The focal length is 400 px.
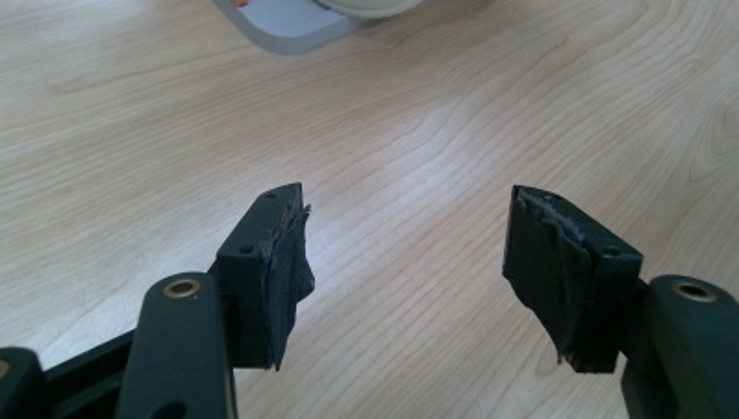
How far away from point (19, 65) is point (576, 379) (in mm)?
281

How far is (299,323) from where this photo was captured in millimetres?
157

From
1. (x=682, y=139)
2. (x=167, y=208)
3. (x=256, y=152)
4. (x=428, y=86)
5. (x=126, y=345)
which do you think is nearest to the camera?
(x=126, y=345)

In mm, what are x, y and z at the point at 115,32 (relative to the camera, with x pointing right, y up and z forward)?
(-123, 86, 192)

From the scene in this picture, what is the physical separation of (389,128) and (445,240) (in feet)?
0.216

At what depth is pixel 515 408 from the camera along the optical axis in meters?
0.167

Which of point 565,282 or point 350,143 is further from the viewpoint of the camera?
point 350,143

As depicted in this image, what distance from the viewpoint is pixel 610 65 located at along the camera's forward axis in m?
0.298

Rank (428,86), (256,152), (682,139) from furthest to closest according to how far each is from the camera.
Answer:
(682,139)
(428,86)
(256,152)

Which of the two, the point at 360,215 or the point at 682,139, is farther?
the point at 682,139

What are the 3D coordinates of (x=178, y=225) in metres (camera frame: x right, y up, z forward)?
(-0.077, -0.006, 0.161)

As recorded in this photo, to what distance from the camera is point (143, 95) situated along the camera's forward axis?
18.1cm

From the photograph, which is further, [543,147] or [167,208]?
[543,147]

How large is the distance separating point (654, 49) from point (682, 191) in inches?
5.59

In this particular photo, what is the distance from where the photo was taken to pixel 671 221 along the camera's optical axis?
0.243 meters

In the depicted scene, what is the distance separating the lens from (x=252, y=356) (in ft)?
0.256

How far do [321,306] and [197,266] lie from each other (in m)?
0.051

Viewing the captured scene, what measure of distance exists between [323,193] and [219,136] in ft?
0.178

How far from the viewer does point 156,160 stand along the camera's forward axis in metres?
0.170

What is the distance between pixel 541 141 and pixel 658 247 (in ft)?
0.293

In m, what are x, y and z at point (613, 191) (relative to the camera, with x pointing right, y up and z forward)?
(0.146, 0.011, 0.240)

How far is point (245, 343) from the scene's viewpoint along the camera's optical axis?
0.253 ft

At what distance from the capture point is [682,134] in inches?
11.22
